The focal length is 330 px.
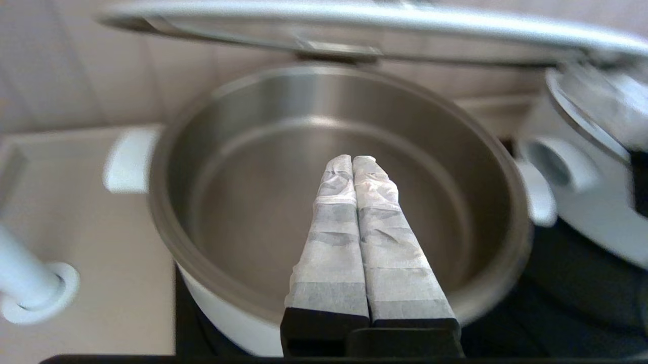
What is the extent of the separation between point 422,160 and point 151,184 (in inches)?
11.54

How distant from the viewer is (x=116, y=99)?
41.9 cm

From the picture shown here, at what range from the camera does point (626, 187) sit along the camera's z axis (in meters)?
0.329

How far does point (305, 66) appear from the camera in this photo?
400 millimetres

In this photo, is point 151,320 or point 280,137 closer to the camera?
point 151,320

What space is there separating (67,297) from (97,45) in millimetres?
271

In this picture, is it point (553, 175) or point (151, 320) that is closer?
point (151, 320)

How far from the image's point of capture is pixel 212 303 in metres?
0.224

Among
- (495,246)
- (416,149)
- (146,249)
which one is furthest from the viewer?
(416,149)

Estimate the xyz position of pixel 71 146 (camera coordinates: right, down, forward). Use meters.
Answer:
(-0.311, -0.048, 0.406)

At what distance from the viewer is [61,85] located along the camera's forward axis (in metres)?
0.392

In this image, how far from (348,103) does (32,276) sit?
0.362 m

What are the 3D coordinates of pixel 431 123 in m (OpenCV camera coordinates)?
(0.123, -0.072, 0.384)

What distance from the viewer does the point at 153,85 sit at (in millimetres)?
419

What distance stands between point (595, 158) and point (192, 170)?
41.3 cm

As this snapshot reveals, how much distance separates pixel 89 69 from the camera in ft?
1.272

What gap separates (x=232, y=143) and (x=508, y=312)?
0.349m

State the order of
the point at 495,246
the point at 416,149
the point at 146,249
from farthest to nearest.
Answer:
the point at 416,149 > the point at 146,249 > the point at 495,246

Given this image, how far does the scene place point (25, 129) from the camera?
41.6 centimetres

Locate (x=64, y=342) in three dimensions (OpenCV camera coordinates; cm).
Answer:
(-21.6, 13.0, 27.4)

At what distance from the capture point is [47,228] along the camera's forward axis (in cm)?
34.4

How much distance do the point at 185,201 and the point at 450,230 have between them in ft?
0.865

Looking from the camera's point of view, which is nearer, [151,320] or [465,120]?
[151,320]
